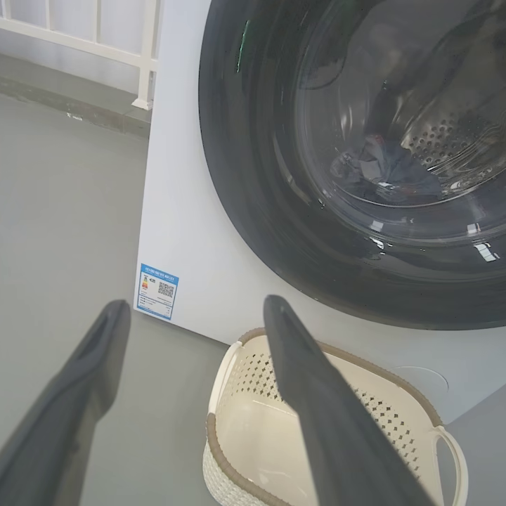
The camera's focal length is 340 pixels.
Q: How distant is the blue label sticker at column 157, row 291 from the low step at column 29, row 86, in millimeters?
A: about 1102 millimeters
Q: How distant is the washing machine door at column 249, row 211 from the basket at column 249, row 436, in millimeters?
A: about 344 millimeters
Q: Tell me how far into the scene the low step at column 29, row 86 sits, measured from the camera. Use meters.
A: about 1.211 meters
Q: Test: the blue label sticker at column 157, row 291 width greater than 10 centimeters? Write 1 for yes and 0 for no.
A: 0
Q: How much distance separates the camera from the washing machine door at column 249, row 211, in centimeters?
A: about 41.1 centimeters
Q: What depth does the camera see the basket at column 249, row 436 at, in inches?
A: about 20.7 inches
